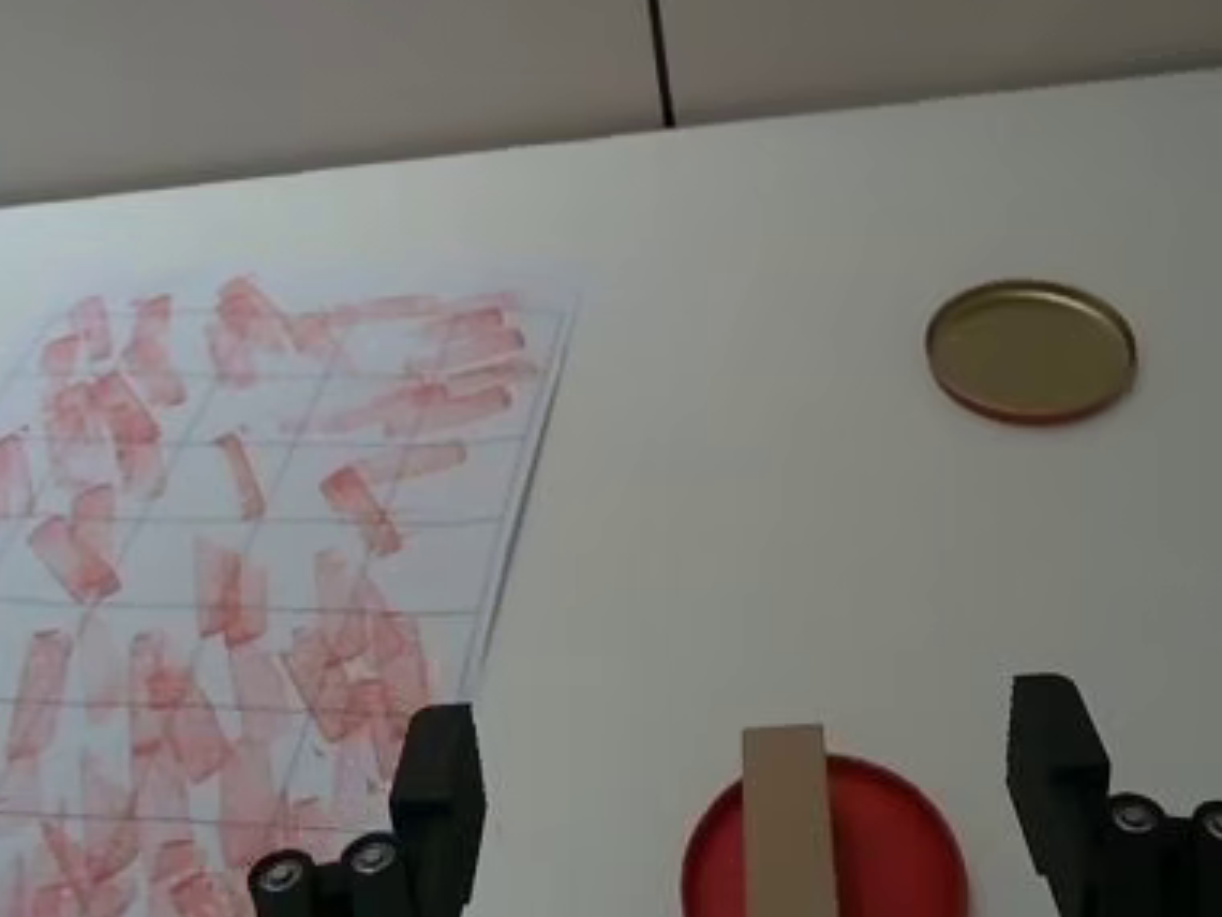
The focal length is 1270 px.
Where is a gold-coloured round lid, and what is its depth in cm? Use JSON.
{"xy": [1030, 349], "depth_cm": 40.1}
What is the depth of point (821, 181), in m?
0.480
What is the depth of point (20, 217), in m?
0.517
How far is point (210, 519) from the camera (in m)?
0.381
